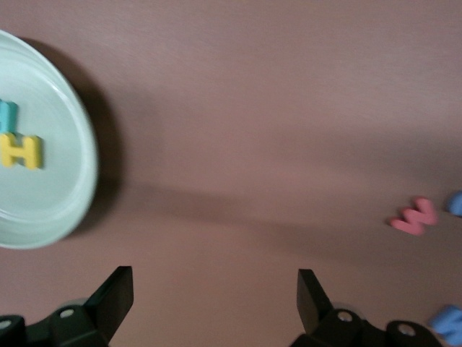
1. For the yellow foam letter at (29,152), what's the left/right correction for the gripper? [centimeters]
17.7 centimeters to the left
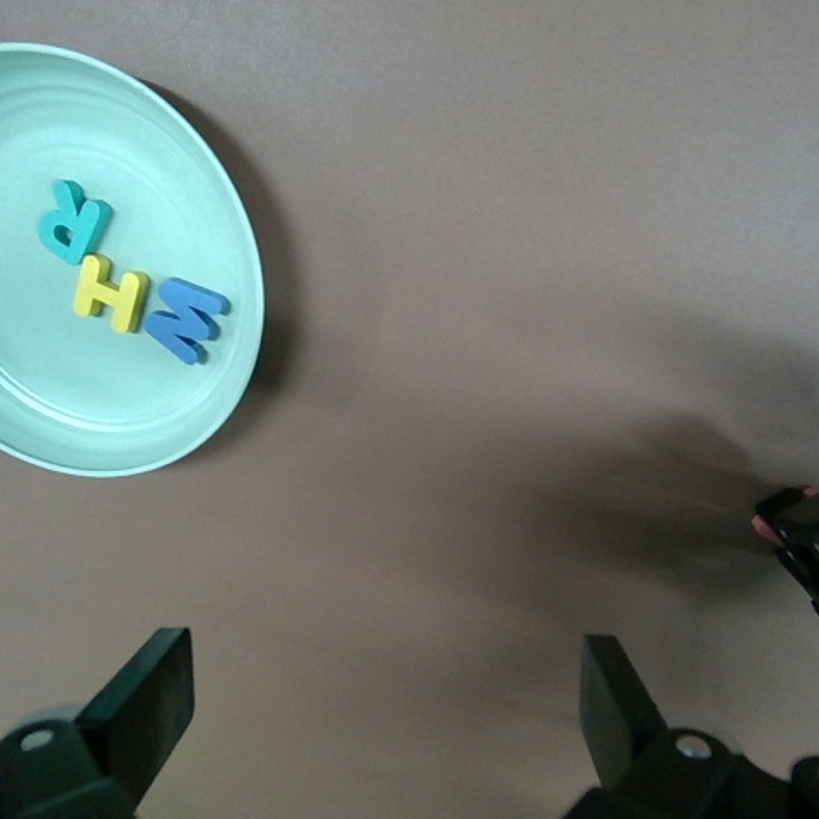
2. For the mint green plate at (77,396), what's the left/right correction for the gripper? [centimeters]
17.8 centimeters to the left
